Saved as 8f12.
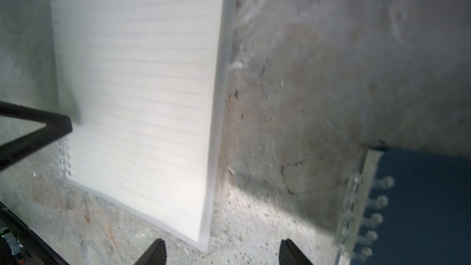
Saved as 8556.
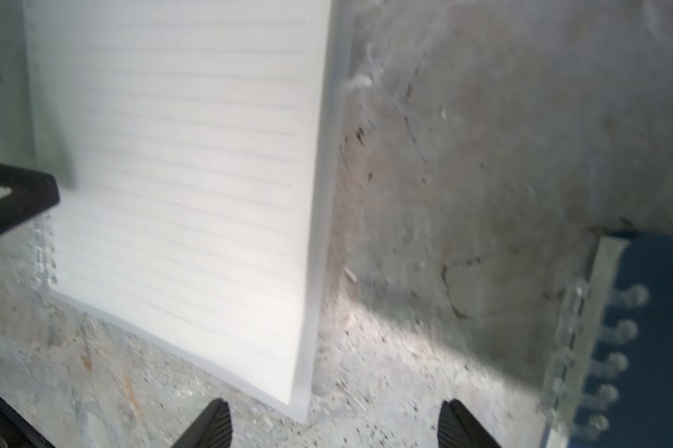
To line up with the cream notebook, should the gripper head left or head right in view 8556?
left
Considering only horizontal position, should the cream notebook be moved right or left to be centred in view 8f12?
right
